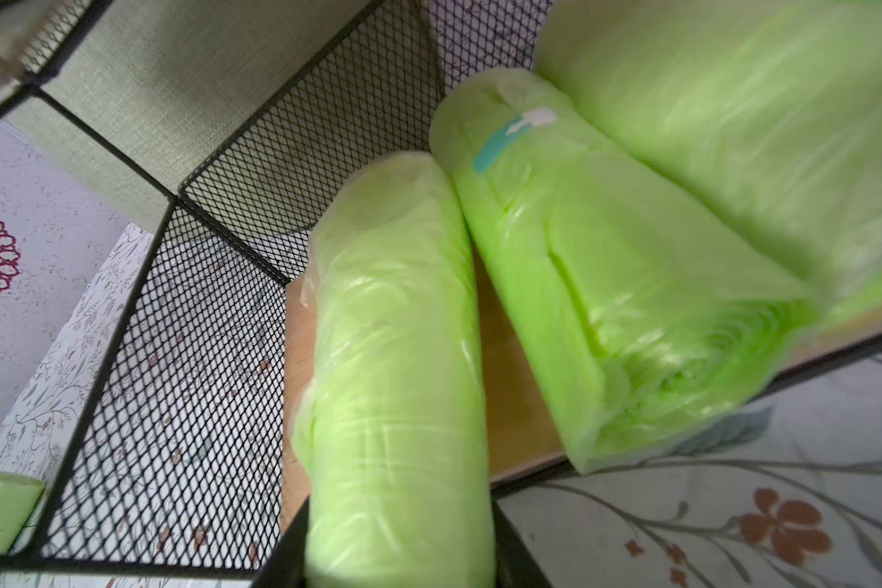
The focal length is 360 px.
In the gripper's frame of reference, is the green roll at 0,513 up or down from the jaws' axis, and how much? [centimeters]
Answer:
19.5 down
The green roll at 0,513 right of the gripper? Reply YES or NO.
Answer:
NO
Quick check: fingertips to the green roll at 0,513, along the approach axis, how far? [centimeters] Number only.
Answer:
13.8
